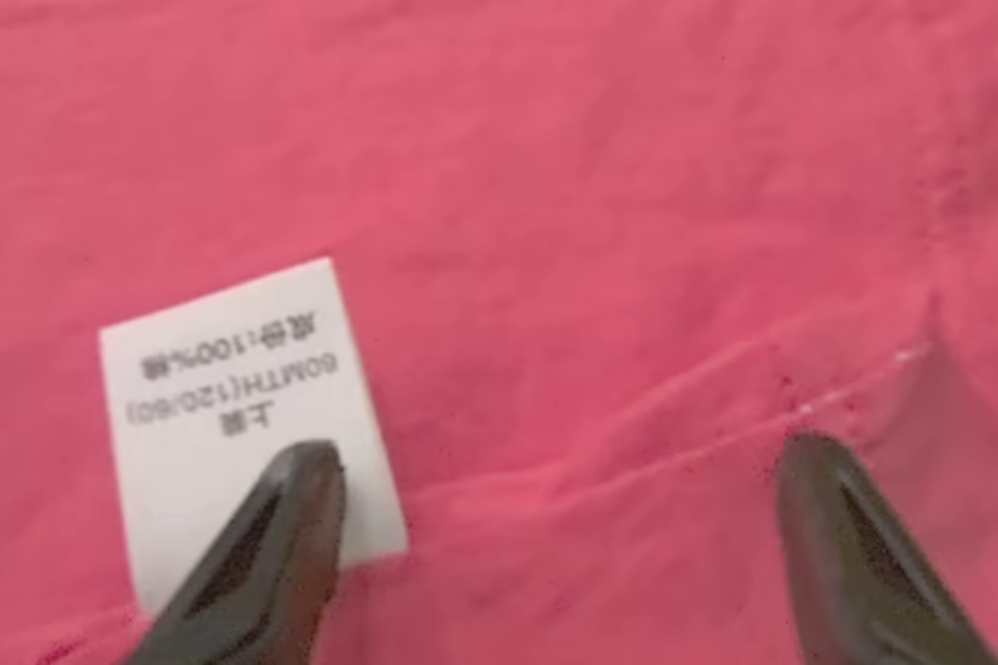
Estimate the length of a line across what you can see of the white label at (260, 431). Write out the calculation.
Actual size ≈ 2.8 cm
Edge pixels: (118, 467), (370, 404)
Size in the image = √((370 - 118)² + (467 - 404)²) = 260 px
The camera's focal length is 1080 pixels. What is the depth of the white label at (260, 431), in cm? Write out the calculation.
Depth = focal length × actual size / size in the image = 1080 × 2.8 / 260 = 11.6 cm
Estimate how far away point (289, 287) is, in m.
0.117
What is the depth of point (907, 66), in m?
0.140
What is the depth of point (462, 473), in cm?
11.7
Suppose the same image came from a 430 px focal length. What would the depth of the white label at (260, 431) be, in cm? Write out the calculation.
Depth = focal length × actual size / size in the image = 430 × 2.8 / 260 = 4.6 cm
